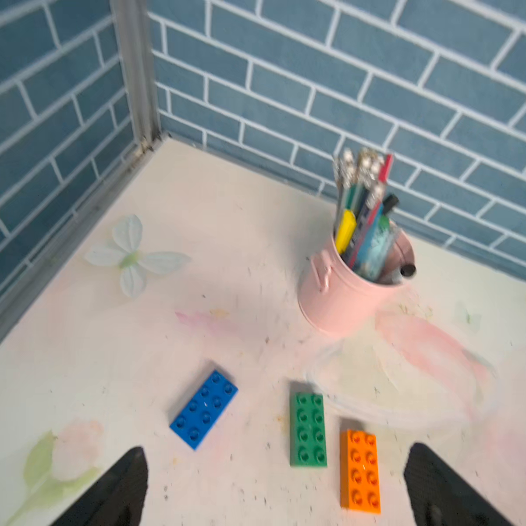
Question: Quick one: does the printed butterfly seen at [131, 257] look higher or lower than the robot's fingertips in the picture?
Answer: Higher.

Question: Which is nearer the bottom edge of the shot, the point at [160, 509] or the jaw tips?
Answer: The point at [160, 509].

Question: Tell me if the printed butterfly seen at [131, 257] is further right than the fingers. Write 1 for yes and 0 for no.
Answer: 0

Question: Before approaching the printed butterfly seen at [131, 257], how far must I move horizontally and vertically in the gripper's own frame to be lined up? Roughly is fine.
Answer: Left: 19cm, then down: 6cm.

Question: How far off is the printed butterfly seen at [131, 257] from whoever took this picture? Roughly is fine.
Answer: Roughly 38cm.

